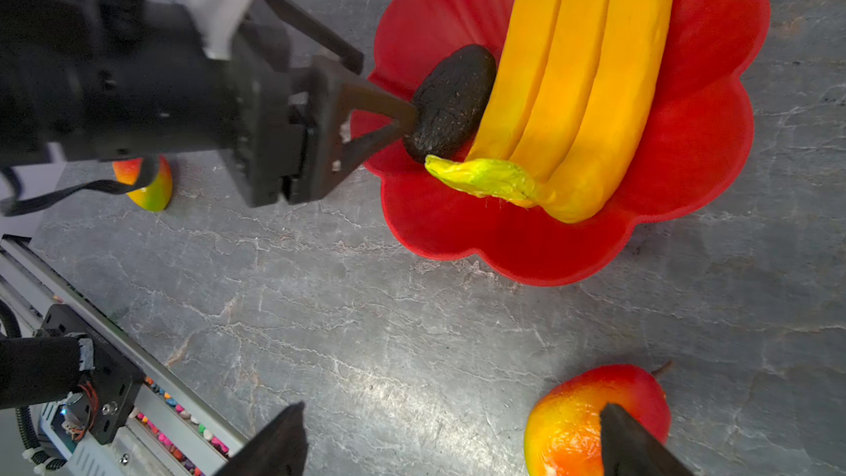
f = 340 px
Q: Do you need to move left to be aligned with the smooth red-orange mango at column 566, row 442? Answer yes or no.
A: no
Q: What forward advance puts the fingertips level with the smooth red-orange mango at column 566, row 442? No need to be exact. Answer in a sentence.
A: The axial distance from the jaws to the smooth red-orange mango at column 566, row 442 is 2 in.
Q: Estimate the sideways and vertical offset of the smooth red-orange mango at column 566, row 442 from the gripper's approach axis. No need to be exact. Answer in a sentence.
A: The sideways and vertical offset from the gripper's axis to the smooth red-orange mango at column 566, row 442 is 2 in right and 3 in down.
